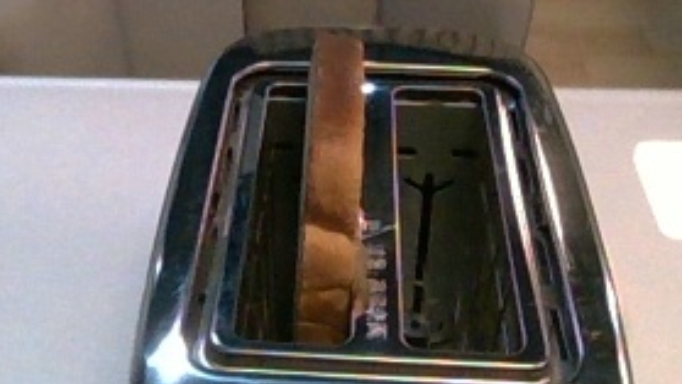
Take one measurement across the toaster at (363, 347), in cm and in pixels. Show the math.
True span ≈ 14.8 cm
Edge pixels: (135, 347), (624, 347)
Apparent span = 624 - 135 = 489 px
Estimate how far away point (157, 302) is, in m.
0.314
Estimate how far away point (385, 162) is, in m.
0.370
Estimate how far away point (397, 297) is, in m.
0.311
